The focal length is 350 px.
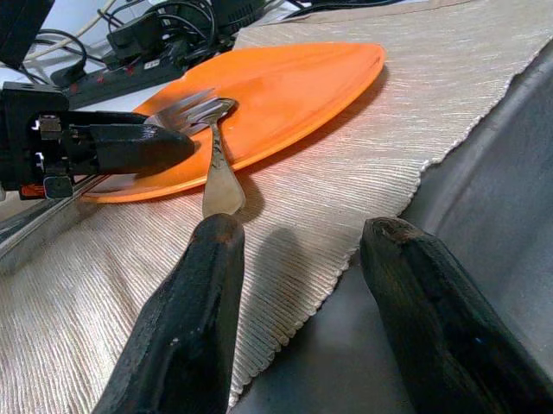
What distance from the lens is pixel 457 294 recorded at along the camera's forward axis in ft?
0.208

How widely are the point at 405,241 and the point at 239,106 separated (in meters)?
0.194

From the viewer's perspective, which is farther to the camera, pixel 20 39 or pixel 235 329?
pixel 20 39

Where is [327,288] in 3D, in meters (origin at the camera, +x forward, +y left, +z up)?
(0.107, -0.015, -0.028)

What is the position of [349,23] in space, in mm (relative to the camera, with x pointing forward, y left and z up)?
(352, -74, 184)

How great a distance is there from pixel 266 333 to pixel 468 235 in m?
0.100

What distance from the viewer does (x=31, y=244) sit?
0.197 m

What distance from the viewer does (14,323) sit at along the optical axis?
14.5 cm

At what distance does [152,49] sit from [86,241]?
369mm

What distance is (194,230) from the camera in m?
0.092

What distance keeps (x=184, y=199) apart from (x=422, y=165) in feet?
0.377

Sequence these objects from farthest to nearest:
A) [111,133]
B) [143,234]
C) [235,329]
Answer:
1. [111,133]
2. [143,234]
3. [235,329]

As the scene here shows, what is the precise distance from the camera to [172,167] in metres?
0.217

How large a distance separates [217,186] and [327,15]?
31.6 cm

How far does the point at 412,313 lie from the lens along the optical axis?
0.072 m

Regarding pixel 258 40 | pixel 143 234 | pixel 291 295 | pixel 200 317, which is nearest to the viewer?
pixel 200 317

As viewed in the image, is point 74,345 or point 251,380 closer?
point 251,380

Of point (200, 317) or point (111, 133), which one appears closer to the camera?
point (200, 317)

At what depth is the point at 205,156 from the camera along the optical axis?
21.0cm

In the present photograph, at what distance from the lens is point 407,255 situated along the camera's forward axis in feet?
0.251

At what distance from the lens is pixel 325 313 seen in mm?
104

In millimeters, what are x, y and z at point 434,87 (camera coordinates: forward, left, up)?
(187, -86, 62)

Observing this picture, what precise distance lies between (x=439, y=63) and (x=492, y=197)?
0.095m
